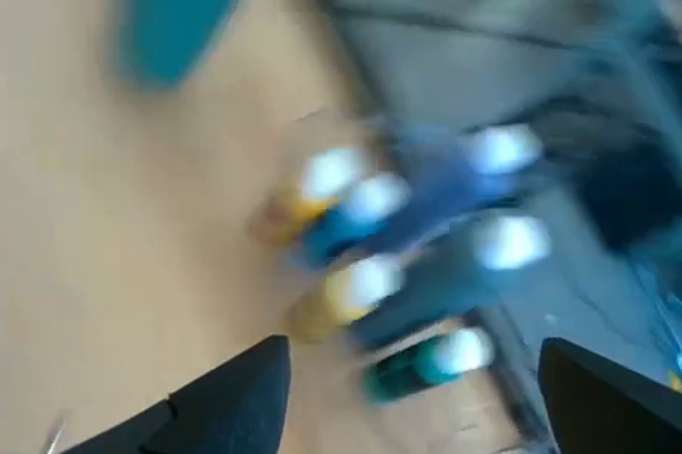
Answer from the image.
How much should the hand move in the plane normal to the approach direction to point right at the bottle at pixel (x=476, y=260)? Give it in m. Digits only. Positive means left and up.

[-0.052, -0.045]

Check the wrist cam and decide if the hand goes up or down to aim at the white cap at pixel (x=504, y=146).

up

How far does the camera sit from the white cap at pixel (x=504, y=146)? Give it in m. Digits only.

0.340

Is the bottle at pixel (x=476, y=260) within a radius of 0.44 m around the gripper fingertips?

Yes

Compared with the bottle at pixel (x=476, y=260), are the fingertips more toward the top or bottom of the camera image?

Bottom

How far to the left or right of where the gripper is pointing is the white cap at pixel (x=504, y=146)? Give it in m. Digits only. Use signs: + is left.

-0.078

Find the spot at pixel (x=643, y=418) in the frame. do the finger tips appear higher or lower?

Higher

